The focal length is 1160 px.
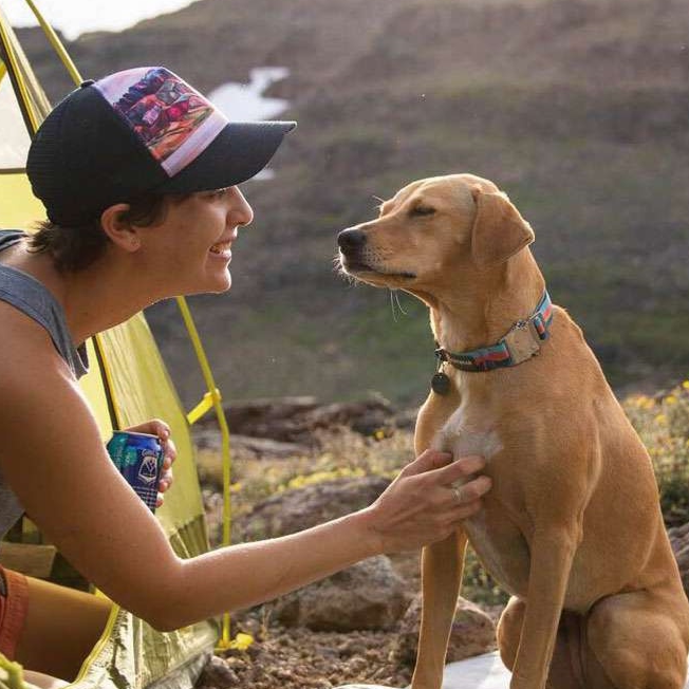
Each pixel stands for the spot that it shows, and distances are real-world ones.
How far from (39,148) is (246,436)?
8359mm

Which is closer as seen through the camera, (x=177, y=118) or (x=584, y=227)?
(x=177, y=118)

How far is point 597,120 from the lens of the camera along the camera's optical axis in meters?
33.2

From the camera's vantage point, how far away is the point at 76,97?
233 centimetres

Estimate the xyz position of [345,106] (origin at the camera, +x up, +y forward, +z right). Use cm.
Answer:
(764, 3698, 2)

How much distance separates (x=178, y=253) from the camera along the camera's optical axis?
2442 mm

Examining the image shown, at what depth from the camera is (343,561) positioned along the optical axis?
2464 millimetres

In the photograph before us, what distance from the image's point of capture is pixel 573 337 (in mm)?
3178

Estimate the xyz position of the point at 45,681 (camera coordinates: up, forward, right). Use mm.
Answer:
(-833, 2877, -739)

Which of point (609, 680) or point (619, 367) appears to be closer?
point (609, 680)

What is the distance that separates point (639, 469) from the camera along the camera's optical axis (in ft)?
10.7

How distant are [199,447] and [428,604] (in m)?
7.22

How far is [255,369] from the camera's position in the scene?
23315 millimetres

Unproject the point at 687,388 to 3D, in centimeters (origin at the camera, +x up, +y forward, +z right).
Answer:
(-28, 725, 215)

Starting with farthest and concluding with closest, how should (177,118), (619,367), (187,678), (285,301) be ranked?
(285,301)
(619,367)
(187,678)
(177,118)

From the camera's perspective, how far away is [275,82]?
37.7 metres

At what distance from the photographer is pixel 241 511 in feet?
21.8

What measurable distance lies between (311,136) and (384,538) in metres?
34.0

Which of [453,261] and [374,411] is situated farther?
[374,411]

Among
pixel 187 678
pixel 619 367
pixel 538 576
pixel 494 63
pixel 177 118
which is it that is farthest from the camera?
pixel 494 63

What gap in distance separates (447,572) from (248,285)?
24913mm

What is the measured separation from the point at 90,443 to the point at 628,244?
25412 mm

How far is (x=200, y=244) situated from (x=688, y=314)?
21464 mm
